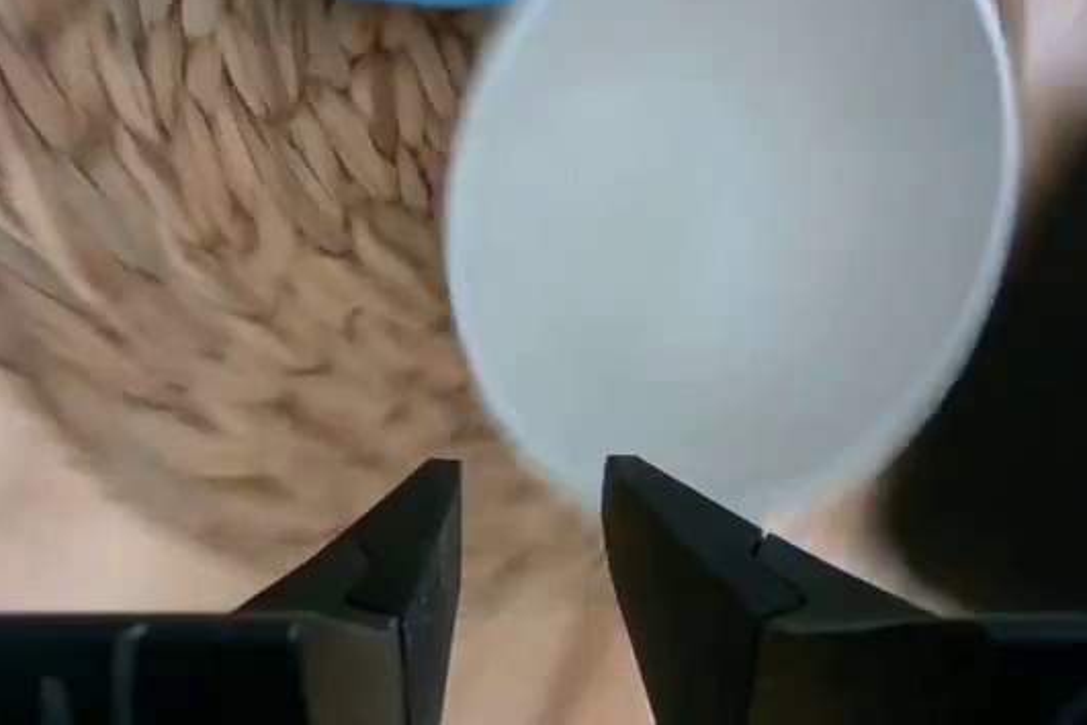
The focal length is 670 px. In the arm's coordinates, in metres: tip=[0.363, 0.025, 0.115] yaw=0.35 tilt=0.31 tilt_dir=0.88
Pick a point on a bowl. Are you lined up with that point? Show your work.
Bowl: pixel (729, 234)
Spot straight below the gripper: (415, 351)
Gap right in the picture ≈ 0.092 m
Gap up in the picture ≈ 0.038 m
Picture right, in the arm's axes = (cos(yaw), sin(yaw)) = (cos(0.35), sin(0.35)) = (0.939, 0.343)
Picture up, in the arm's axes = (-sin(yaw), cos(yaw)) = (-0.343, 0.939)
Move = gap right × picture right + gap up × picture up = 0.092 × (0.939, 0.343) + 0.038 × (-0.343, 0.939) = (0.073, 0.067) m
Goal = tip + move = (0.363, 0.025) + (0.073, 0.067) = (0.436, 0.092) m
Length of the move = √(0.073² + 0.067²) = 0.099 m
Lined up (within 0.02 m)? 0.099 ≥ 0.02, so no
